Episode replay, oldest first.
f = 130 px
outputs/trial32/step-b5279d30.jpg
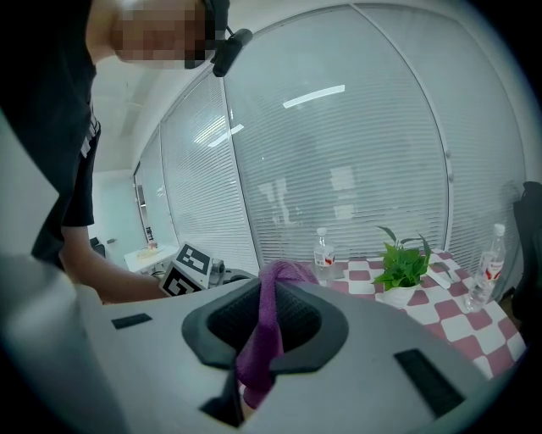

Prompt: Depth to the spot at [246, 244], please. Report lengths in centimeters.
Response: 83.5

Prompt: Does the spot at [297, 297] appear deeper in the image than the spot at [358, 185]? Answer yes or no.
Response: No.

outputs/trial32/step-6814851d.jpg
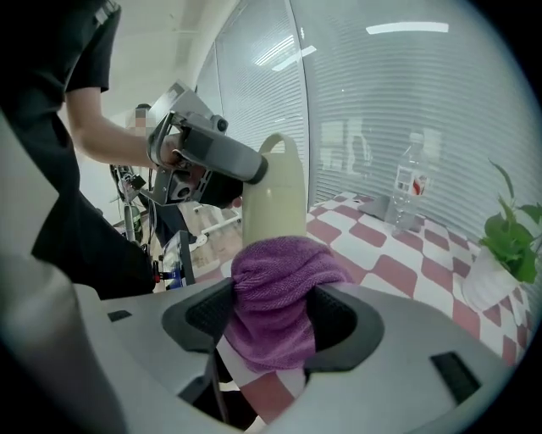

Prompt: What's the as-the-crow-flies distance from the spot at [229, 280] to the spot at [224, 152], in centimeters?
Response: 10.2

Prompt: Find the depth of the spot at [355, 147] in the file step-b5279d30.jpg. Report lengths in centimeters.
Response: 46.4

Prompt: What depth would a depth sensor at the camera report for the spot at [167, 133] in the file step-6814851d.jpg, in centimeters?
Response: 9.8

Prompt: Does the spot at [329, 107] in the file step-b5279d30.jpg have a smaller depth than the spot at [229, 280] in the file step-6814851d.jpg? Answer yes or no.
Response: No.

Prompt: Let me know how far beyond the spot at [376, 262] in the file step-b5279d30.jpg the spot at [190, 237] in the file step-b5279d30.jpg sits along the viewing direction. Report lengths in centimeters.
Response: 68.6

